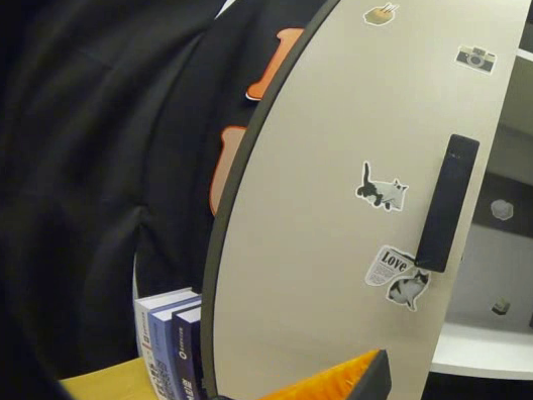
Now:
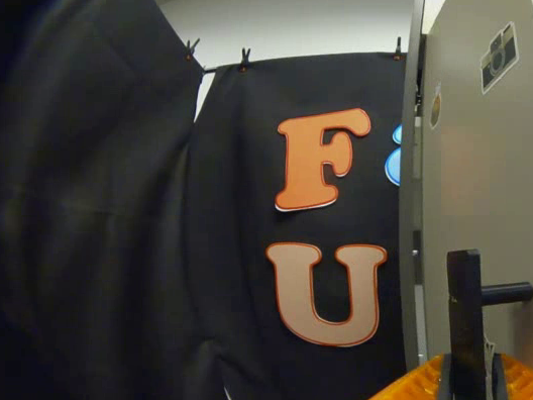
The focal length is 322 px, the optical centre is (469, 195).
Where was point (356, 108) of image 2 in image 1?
hidden
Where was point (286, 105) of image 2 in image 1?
[292, 19]
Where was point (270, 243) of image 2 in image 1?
[227, 126]
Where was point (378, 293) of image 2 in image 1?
hidden
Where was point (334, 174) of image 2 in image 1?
hidden
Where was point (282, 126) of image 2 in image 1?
[281, 33]
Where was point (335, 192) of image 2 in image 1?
hidden
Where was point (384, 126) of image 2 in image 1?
hidden
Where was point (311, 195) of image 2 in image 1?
hidden
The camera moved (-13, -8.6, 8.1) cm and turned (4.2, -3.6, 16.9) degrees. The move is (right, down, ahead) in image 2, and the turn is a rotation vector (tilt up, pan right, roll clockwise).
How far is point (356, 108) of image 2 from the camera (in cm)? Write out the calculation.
Same point in image 1: hidden, so can't triangulate
Depth by eye: about 61.0 cm
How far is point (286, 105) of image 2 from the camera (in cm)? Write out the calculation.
Same point in image 1: (292, 19)
Lens distortion: too large to triangulate
Depth by eye: about 59.4 cm
